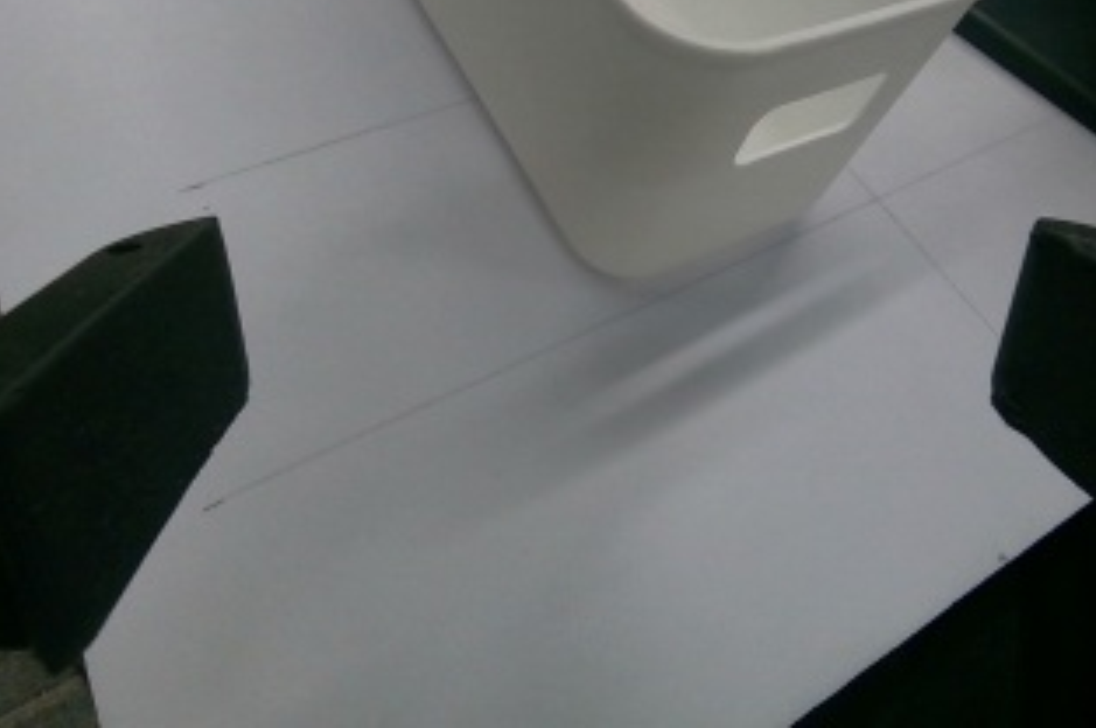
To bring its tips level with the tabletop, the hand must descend 9.7 centimetres.
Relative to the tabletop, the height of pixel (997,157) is 0.0 centimetres.
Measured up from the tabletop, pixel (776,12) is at 3.7 centimetres.
